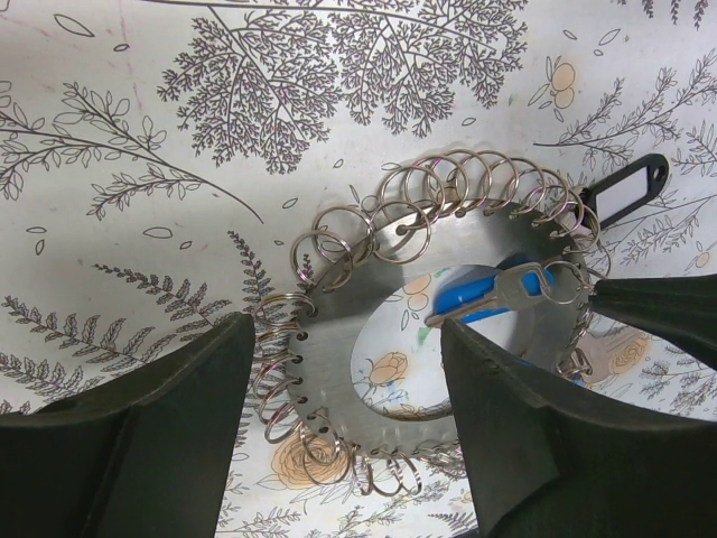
Q: Let me know the length of the blue-headed key. (in millimeters) Tell me briefly.
A: Approximately 55 mm.
Q: How long is the black tag in reality (millimeters)? Answer in a sentence.
A: I'd guess 39 mm.
Q: I'm wondering whether the blue-headed key is less wide than 40 mm. Yes or no?
A: yes
Q: How far is the black tag from where the picture was taken (millimeters)? Answer in a sentence.
A: It's 191 mm away.
Q: Compute the norm of the vector from the blue-headed key at pixel [521, 286] to the black tag at pixel [653, 165]. (in millimeters) Tell me briefly.
A: About 83 mm apart.
